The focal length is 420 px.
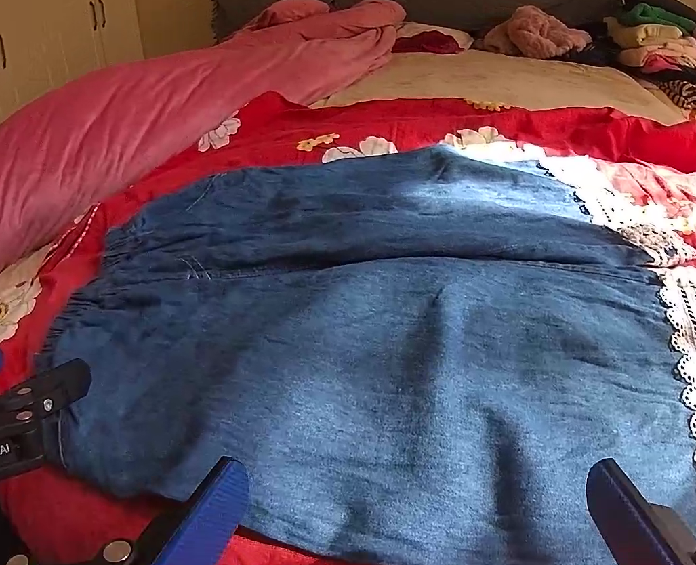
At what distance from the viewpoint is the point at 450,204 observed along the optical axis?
32.4 cm

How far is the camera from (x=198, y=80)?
0.650 m

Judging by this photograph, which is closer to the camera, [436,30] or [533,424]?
[533,424]

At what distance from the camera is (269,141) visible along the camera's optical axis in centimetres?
55.9

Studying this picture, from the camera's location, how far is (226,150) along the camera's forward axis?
56.4 centimetres

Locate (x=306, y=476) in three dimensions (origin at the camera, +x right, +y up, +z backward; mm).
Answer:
(-21, -86, -173)

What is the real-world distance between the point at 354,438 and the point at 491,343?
0.089 metres

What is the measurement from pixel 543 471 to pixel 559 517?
0.076ft

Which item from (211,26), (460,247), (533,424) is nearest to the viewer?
(533,424)

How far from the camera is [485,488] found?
0.507ft

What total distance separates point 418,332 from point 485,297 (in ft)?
0.163

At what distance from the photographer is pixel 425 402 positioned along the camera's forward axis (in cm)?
18.9

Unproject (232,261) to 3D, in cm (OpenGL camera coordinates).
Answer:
(-8.6, 1.7, -30.2)

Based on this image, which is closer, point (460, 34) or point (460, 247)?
point (460, 247)

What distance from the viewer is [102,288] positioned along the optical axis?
304 millimetres

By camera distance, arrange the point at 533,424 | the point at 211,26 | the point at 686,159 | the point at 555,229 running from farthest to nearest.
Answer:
1. the point at 211,26
2. the point at 686,159
3. the point at 555,229
4. the point at 533,424

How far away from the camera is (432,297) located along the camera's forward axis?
24.1cm

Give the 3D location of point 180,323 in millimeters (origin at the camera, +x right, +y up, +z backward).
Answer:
(-113, -24, -263)

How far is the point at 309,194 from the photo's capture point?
370 mm

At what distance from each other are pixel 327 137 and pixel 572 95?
0.701m

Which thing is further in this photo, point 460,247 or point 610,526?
point 460,247

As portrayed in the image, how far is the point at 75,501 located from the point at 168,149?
546 millimetres

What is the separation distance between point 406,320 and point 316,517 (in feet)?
0.391
